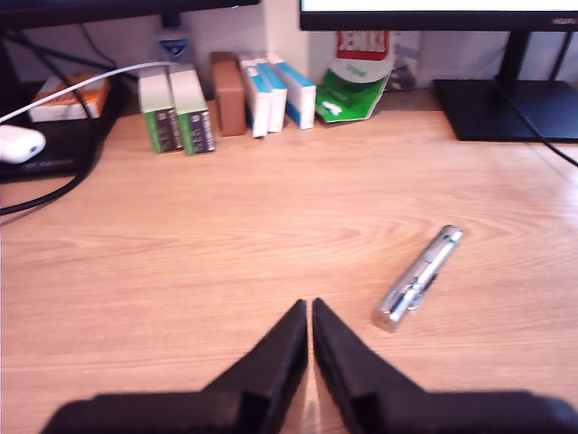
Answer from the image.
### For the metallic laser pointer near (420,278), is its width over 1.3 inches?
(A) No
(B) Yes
A

